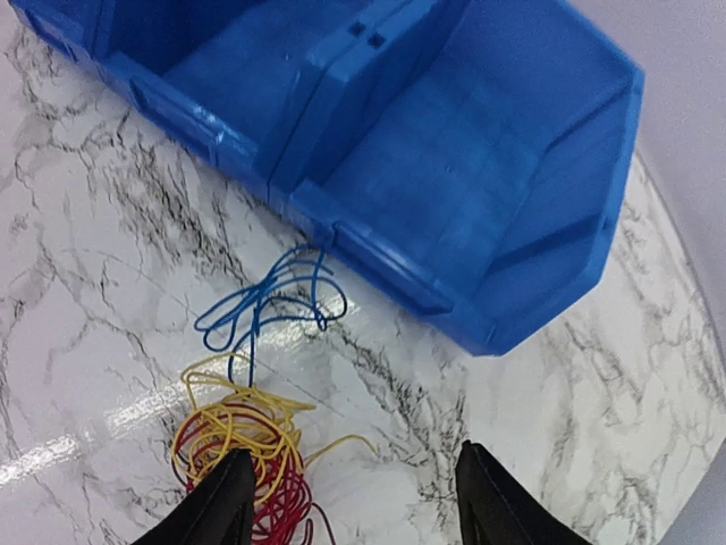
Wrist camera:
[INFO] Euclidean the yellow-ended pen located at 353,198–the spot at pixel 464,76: not found
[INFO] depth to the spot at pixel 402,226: 0.26 metres
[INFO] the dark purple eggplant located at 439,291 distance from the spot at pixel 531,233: can't see any dark purple eggplant
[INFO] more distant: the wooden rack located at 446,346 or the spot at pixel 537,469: not visible
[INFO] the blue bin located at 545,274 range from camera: 0.19 metres
